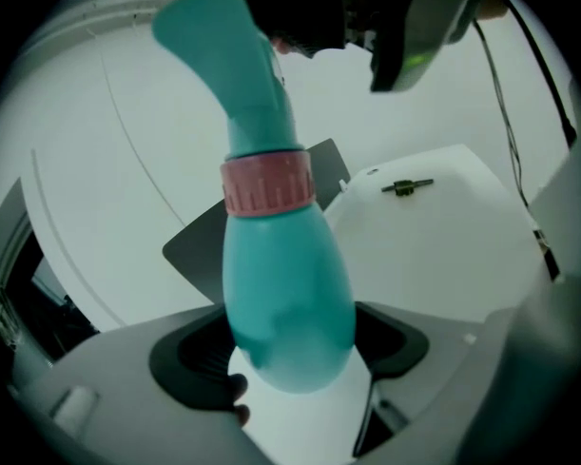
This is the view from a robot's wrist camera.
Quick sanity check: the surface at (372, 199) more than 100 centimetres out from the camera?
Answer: No.
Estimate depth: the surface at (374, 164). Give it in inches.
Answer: About 28.4 inches.
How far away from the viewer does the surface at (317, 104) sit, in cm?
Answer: About 66.1 centimetres.
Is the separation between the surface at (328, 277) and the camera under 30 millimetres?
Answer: No.
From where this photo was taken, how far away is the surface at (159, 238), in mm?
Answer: About 414 millimetres.
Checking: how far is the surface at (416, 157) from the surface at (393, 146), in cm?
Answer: About 15.3 centimetres.
